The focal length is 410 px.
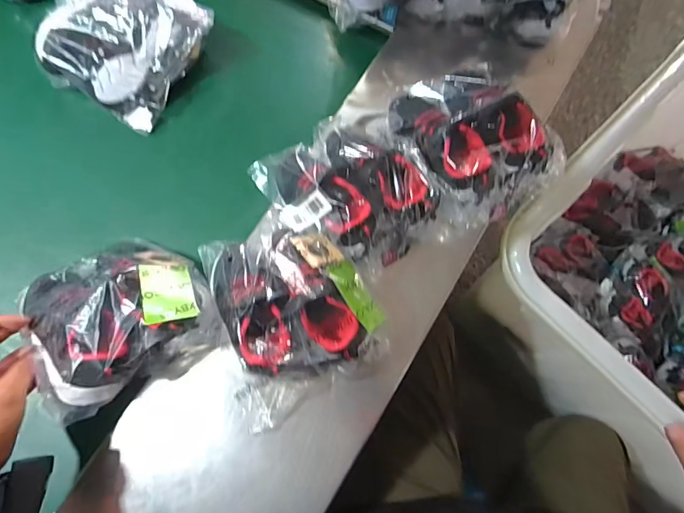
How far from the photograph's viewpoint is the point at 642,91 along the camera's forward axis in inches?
24.44

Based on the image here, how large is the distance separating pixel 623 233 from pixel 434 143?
2.314 ft

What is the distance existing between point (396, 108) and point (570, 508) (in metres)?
0.719

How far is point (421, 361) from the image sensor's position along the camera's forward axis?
0.623m

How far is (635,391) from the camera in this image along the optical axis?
0.531 m

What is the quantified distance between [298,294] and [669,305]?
0.894 m

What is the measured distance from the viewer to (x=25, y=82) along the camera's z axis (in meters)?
0.609

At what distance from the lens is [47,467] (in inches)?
15.57

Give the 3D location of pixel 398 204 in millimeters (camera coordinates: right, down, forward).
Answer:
(62, -56, 441)

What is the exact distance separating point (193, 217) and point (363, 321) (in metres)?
0.296

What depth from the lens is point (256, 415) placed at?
45.1cm

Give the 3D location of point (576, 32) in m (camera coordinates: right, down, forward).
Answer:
(0.327, -0.313, 0.567)

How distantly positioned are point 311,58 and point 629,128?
496 millimetres

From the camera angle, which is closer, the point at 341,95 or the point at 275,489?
the point at 275,489

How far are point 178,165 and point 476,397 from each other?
1.047 metres

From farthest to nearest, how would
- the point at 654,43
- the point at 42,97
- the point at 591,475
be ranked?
the point at 654,43 > the point at 591,475 > the point at 42,97

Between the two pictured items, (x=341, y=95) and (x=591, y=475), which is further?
(x=591, y=475)

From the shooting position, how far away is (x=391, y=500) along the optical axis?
508mm

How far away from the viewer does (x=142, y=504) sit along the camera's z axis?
16.84 inches

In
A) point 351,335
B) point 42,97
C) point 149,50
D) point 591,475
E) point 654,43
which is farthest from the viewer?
point 654,43

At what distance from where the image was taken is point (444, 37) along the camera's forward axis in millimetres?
609

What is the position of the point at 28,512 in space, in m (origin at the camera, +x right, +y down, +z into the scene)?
(-0.289, 0.236, 0.375)

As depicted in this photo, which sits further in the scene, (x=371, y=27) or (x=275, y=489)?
(x=371, y=27)
